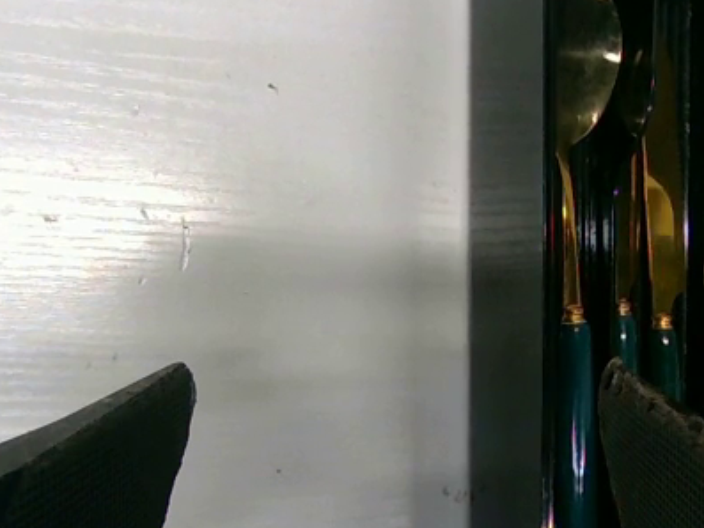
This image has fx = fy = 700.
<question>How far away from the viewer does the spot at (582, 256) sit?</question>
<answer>225 mm.</answer>
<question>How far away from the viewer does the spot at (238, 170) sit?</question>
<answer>211 mm.</answer>
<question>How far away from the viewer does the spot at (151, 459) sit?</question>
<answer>128 mm.</answer>
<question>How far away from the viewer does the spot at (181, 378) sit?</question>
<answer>145 mm.</answer>
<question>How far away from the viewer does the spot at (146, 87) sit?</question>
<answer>205 mm.</answer>
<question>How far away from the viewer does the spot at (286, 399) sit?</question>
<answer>213 mm.</answer>
